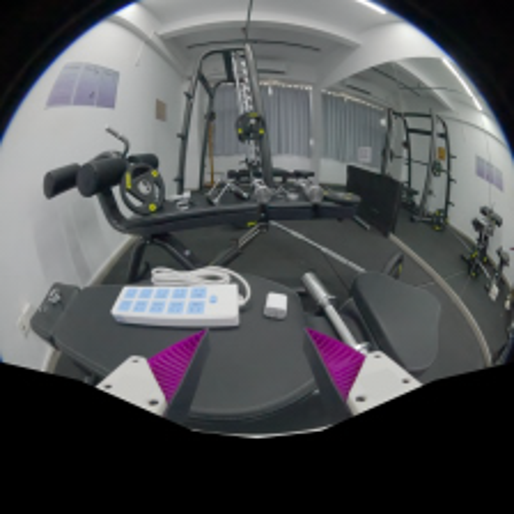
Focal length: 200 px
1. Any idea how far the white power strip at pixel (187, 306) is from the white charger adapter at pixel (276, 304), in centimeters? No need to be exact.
18 centimetres
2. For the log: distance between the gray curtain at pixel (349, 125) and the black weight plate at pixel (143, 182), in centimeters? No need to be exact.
494 centimetres
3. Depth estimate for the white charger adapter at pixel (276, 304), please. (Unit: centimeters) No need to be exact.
40 centimetres
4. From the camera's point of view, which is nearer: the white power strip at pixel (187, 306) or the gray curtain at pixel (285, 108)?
the white power strip
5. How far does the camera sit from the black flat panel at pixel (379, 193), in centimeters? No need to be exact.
205 centimetres
